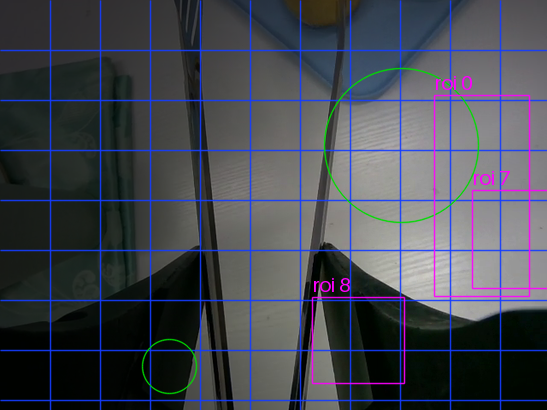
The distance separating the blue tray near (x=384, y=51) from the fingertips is 22.4 centimeters.
